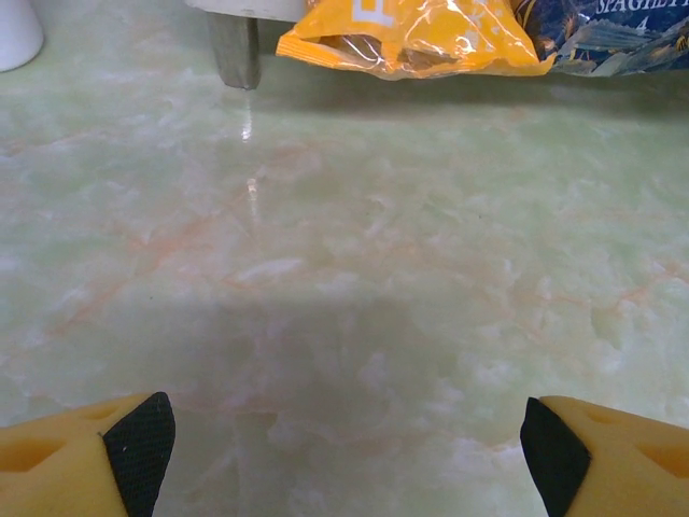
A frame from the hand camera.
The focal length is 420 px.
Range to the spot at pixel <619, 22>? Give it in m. Depth: 0.151 meters.
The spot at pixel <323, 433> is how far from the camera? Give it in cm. 15.7 centimeters.
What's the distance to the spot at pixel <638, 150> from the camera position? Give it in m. 0.249 meters, roughly.
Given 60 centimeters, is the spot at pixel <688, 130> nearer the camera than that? yes
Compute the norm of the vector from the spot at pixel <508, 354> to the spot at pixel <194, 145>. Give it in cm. ~17.8 centimeters
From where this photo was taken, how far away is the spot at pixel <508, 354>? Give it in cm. 18.0 centimeters from the camera.
